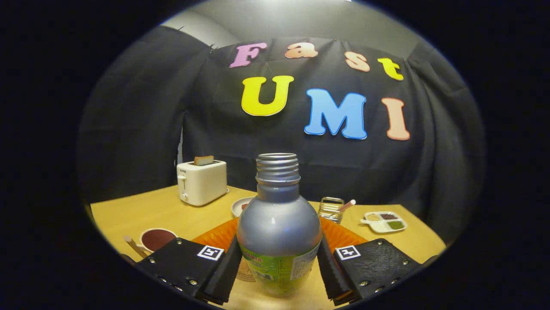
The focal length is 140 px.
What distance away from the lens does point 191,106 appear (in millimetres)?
781

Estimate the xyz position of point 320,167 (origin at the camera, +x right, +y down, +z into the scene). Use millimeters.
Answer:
(190, 37, 617)

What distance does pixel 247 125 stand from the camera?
2.255ft

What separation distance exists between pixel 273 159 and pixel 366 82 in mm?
826

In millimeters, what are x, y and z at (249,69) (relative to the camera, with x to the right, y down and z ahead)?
(-179, -642, 677)

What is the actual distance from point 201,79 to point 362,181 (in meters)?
1.28

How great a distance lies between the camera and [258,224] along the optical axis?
0.260 ft

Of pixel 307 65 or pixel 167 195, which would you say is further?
pixel 307 65

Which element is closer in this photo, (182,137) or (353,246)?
(353,246)

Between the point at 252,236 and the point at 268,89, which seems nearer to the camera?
the point at 252,236

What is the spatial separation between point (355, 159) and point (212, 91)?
0.94 m

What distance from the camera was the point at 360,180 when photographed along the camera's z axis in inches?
22.75

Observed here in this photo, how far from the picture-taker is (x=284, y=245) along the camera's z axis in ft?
0.23

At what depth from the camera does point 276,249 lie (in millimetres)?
70

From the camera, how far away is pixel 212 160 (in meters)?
0.51

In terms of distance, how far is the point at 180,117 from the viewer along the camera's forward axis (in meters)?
0.79

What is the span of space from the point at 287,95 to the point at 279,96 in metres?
0.04
